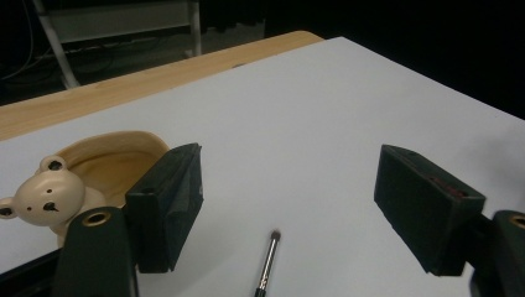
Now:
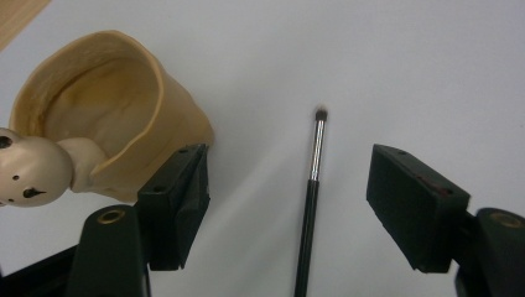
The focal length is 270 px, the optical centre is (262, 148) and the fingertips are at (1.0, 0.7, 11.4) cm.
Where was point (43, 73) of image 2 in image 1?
[85, 144]
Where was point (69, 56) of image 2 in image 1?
[110, 139]
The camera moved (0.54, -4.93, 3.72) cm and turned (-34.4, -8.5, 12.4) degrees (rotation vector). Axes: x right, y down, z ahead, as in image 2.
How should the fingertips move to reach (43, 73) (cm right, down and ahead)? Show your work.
Same point in image 1: (85, 144)
Lens distortion: small
Without the rotation = (85, 144) rotated by (34.4, 8.5, -12.4) degrees = (100, 9)
Shift in y = 9 - 73 = -64 px
Pixels from centre = 9 - 148 = -139 px
Depth = (focal length * move down - pixels from centre * move ahead) / shift = (270 * (-4.93) - (-139) * 3.72) / (-64) = (-1331.1 - (-517.08)) / (-64) = -814.02 / (-64) = 12.7 cm
Right of the camera = (x - centre x) * depth / focal length = (43 - 262) * 12.7 / 270 = -10.3 cm
Down from the camera = (y - centre y) * depth / focal length = (73 - 148) * 12.7 / 270 = -3.5 cm
Offset = (right, down, depth) - fingertips = (-10.3, -3.5, 12.7) - (1.0, 0.7, 11.4) = (-11.3, -4.2, 1.3) cm
Would closing now pinch that exact spot? no
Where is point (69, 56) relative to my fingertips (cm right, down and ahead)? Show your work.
Same point in image 1: (110, 139)
Lens distortion: small
Without the rotation = (110, 139) rotated by (34.4, 8.5, -12.4) degrees = (120, -4)
Shift in y = -4 - 56 = -60 px
Pixels from centre = -4 - 148 = -152 px
Depth = (focal length * move down - pixels from centre * move ahead) / shift = (270 * (-4.93) - (-152) * 3.72) / (-60) = (-1331.1 - (-565.44)) / (-60) = -765.66 / (-60) = 12.8 cm
Right of the camera ≈ -9.3 cm
Down from the camera ≈ -4.4 cm
Offset = (right, down, depth) - fingertips = (-9.3, -4.4, 12.8) - (1.0, 0.7, 11.4) = (-10.3, -5.1, 1.4) cm
Would closing now pinch that exact spot? no
